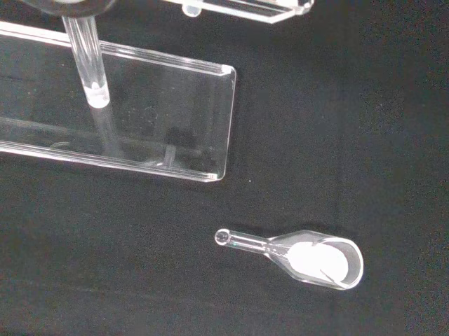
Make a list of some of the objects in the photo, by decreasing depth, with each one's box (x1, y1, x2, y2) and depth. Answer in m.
1. clear acrylic tray: [0, 22, 236, 182]; 0.327 m
2. white round object: [286, 241, 349, 282]; 0.306 m
3. clear plastic scoop: [21, 0, 116, 108]; 0.221 m

